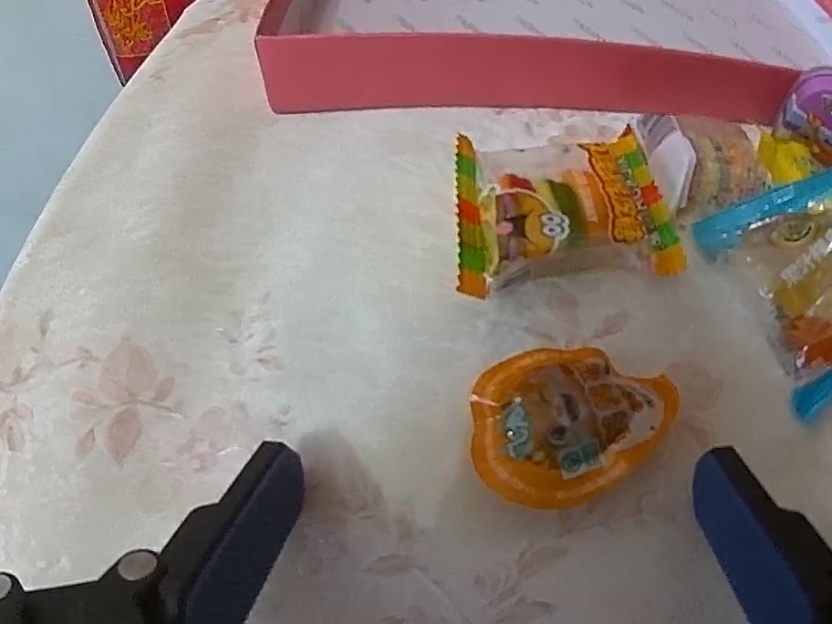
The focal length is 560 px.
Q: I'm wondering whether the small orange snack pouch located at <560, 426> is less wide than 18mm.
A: Nope.
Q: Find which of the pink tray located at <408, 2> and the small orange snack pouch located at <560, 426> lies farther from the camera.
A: It's the pink tray.
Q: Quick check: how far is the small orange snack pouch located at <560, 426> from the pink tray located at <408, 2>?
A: About 21.3cm.
